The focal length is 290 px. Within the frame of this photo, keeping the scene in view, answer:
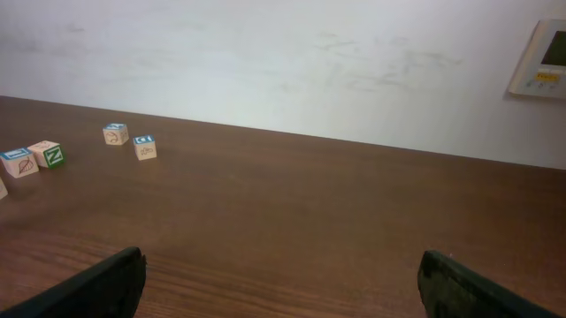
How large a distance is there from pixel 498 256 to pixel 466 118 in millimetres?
313

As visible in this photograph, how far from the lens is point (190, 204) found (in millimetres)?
390

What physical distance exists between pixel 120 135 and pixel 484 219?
2.003 ft

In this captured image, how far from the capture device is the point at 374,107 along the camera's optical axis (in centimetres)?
58.3

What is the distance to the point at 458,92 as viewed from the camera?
54.4cm

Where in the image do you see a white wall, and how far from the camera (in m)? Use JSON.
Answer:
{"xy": [292, 61], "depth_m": 0.568}

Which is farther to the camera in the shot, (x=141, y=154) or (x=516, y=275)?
(x=141, y=154)

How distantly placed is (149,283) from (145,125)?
0.415 m

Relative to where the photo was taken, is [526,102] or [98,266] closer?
[98,266]

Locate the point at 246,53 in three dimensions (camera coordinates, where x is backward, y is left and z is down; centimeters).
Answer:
(-57.5, 6.9, -21.0)

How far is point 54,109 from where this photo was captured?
25.93 inches

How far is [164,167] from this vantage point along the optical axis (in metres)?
0.468

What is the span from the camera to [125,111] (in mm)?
674

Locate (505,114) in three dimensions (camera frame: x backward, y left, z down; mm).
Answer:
(-548, -434, -84)

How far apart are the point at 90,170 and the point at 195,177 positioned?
163mm

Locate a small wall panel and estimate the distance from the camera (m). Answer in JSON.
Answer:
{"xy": [540, 60], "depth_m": 0.492}

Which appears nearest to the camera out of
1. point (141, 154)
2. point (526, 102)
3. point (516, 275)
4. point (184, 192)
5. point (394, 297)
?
point (394, 297)

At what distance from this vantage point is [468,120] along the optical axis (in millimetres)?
565

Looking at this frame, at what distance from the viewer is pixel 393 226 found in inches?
15.03
